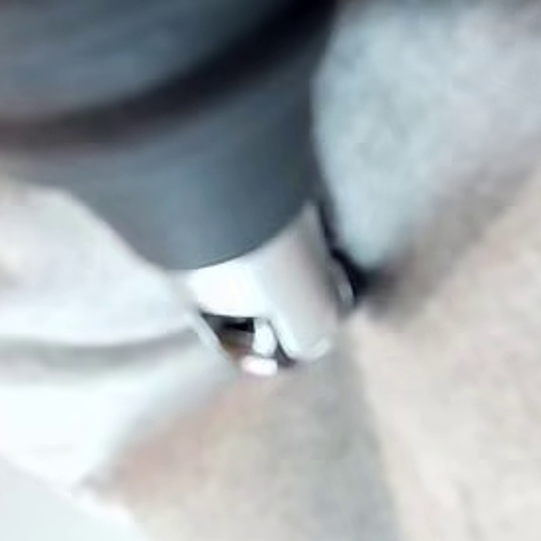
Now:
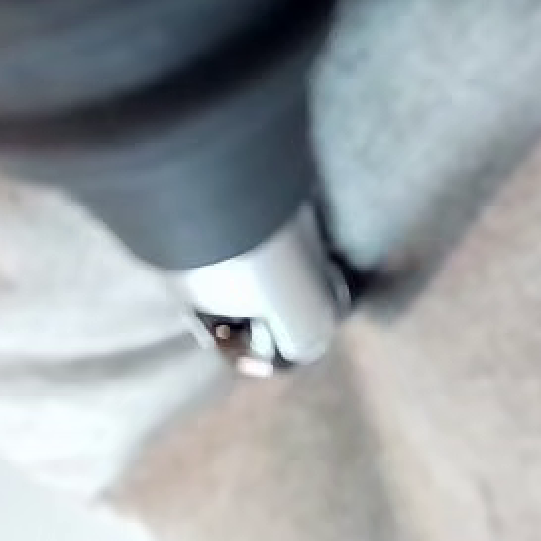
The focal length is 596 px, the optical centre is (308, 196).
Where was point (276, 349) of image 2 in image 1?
[278, 348]
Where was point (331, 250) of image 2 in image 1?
on the gripper
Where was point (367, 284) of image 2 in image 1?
on the gripper
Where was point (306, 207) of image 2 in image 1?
on the gripper
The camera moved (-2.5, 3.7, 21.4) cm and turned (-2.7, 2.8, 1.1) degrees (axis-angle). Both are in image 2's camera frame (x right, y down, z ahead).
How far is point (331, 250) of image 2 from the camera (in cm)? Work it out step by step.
In image 1: it moves with the camera, so can't triangulate
Depth ≈ 8.8 cm
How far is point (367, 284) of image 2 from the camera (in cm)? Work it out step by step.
In image 1: it moves with the camera, so can't triangulate
Depth ≈ 9.1 cm
